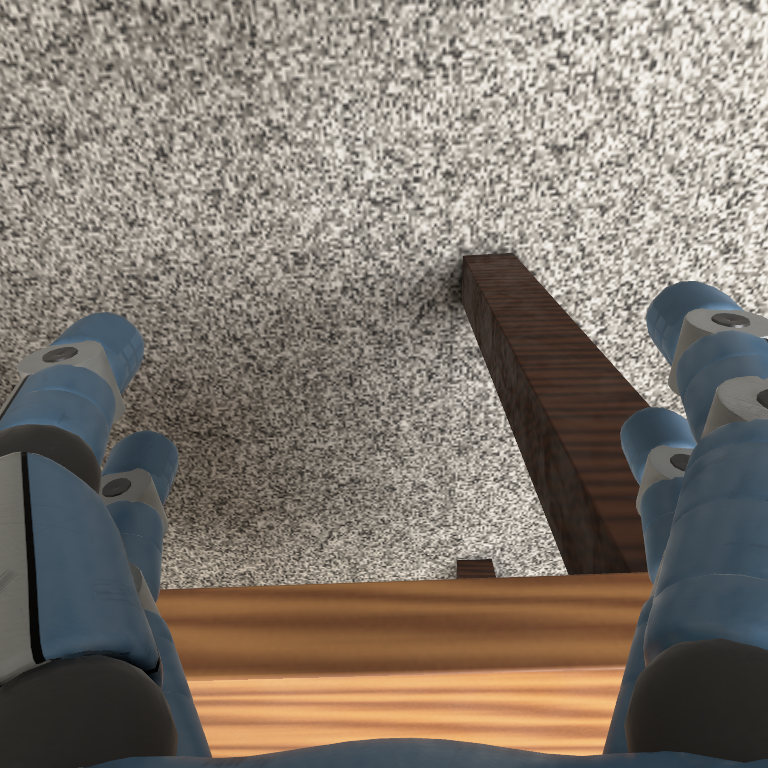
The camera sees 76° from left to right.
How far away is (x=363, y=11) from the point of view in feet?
2.308

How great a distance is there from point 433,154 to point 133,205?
0.515 m

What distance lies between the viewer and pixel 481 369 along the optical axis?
0.984 meters

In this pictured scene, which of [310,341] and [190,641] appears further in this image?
[310,341]

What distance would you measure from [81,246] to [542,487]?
87.4 centimetres

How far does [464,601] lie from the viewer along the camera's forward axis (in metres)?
0.244

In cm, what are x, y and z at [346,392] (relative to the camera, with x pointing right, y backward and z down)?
(-7.8, -101.2, 1.8)

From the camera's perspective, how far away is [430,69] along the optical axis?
0.737 m

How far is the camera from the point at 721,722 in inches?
1.45

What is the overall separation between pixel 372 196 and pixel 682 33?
0.508 m

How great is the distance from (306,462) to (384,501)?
21.0 centimetres

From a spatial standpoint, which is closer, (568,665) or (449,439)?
(568,665)

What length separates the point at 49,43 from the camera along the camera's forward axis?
724 millimetres

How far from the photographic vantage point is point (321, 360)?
976 mm

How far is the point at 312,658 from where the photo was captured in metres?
0.223

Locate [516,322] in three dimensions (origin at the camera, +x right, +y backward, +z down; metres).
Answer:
(0.160, -0.590, -0.074)

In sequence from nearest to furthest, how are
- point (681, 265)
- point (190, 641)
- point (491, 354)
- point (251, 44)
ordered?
point (190, 641)
point (491, 354)
point (251, 44)
point (681, 265)

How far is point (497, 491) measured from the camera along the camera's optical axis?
44.86 inches

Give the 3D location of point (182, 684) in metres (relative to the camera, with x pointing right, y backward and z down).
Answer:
(-0.034, -0.083, 0.051)

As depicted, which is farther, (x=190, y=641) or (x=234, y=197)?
(x=234, y=197)

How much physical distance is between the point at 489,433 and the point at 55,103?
3.174 ft

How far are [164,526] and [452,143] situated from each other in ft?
2.625

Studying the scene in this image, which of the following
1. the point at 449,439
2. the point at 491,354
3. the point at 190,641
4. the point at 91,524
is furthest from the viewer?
the point at 449,439
